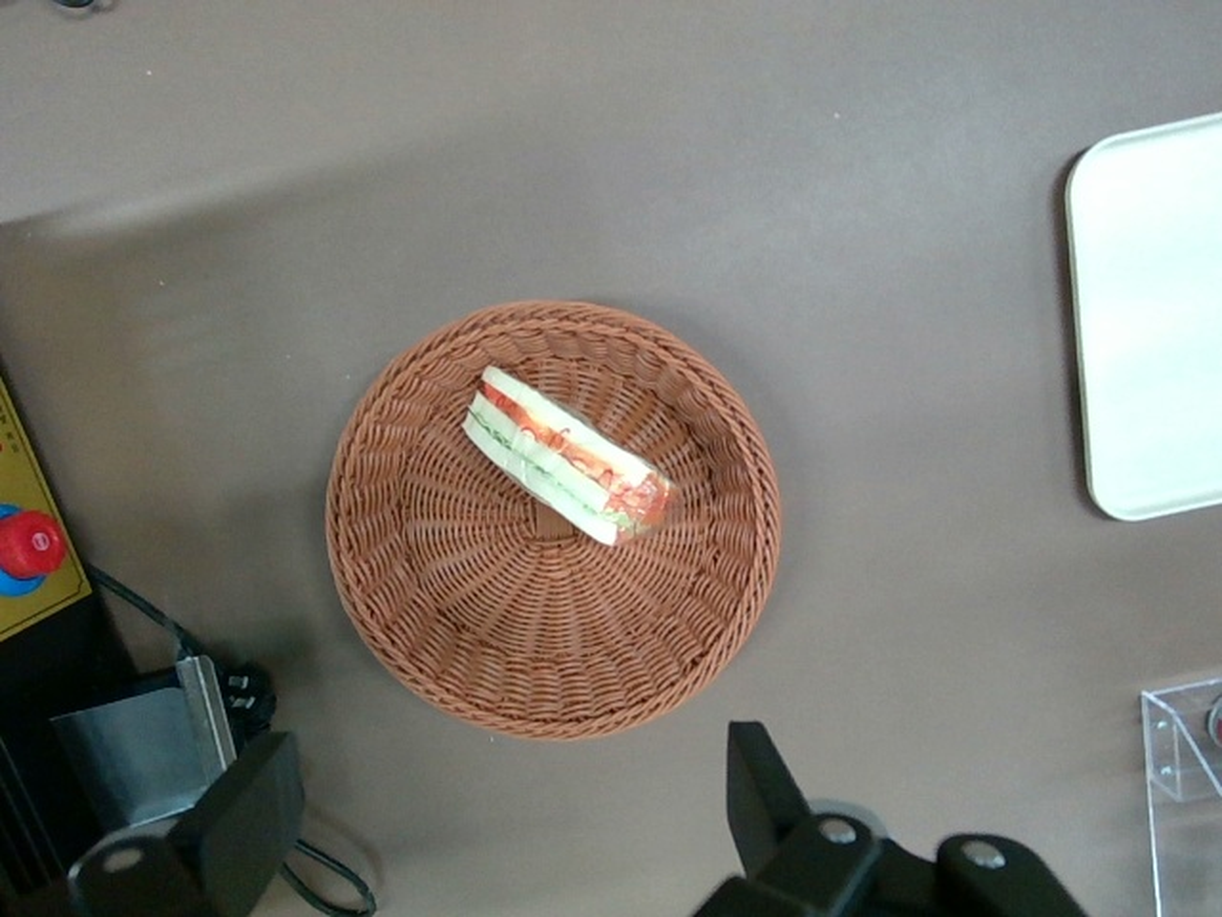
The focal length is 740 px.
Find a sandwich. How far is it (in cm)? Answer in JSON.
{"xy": [568, 457], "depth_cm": 42.6}
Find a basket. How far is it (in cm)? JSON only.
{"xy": [518, 633], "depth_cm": 53.1}
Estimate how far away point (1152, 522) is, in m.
0.543
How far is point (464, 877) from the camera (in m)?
0.582
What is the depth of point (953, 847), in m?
0.103
